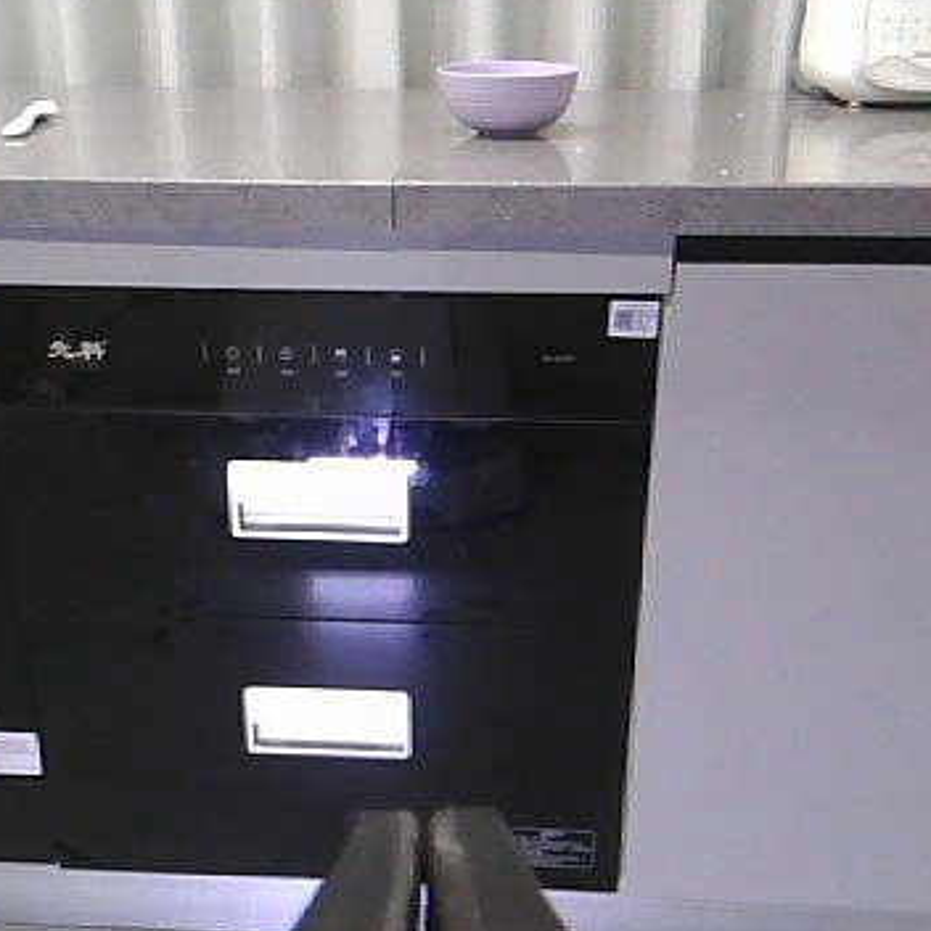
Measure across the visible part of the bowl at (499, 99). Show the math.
True size: about 11.5 cm
Opposite edges: (445, 99), (569, 99)
Size in the image = 569 - 445 = 124 px
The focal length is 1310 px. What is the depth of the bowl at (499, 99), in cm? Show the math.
Depth = focal length * true size / size in the image = 1310 * 11.5 / 124 = 121.5 cm
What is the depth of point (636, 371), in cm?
108.7
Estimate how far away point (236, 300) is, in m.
1.073
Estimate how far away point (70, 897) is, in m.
1.439
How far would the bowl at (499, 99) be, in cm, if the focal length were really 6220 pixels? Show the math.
Depth = focal length * true size / size in the image = 6220 * 11.5 / 124 = 576.9 cm
